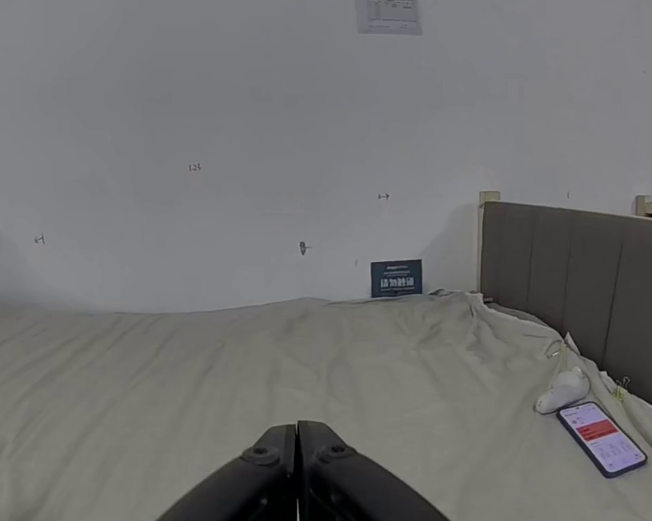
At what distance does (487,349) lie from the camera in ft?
2.538

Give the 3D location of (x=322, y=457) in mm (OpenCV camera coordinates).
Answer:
(0, 45, 82)

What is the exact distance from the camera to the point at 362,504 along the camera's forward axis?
6.6 cm

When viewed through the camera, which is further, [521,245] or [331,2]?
[331,2]

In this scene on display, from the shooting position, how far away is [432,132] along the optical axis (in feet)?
4.029

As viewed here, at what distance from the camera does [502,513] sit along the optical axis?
1.198 feet

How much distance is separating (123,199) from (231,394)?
857 millimetres

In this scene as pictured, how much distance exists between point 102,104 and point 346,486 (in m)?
1.429

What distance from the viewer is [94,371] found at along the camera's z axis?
732mm

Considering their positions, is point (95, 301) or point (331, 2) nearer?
point (331, 2)

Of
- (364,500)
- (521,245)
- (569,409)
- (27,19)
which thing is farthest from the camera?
(27,19)

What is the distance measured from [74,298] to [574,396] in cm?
150.4

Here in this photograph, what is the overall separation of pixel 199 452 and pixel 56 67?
4.563ft

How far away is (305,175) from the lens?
1225 millimetres

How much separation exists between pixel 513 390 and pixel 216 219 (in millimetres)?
987

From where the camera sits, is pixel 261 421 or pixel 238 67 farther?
pixel 238 67

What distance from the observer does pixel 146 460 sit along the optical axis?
1.552ft

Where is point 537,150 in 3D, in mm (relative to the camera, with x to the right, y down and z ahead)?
(773, -397, 1260)

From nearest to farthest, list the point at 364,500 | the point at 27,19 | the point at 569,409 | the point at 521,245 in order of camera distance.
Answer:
the point at 364,500 → the point at 569,409 → the point at 521,245 → the point at 27,19

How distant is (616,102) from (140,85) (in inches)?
71.94

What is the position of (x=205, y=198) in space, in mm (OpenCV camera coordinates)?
(-389, -200, 1215)

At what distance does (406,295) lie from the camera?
49.19 inches

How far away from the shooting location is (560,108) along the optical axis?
1.238 m
